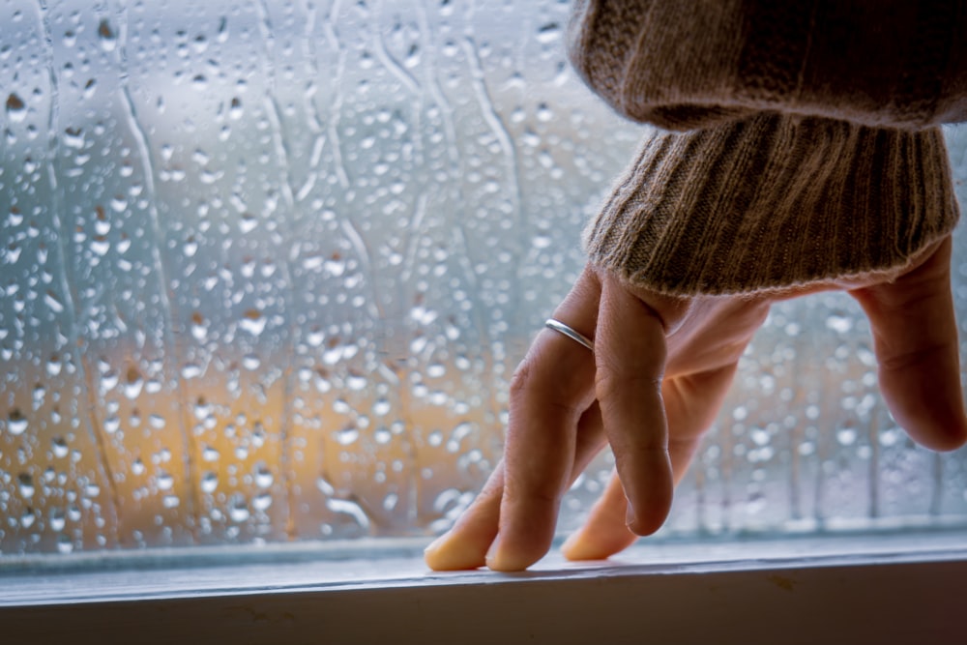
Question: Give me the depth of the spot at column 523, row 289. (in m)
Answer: 0.34 m

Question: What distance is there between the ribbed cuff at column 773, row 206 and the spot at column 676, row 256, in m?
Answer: 0.03 m

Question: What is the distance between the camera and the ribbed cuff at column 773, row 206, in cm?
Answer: 25 cm

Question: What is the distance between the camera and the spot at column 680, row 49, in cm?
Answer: 21 cm

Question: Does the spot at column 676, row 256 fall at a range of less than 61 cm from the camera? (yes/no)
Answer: yes

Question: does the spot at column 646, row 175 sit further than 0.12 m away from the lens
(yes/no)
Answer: yes

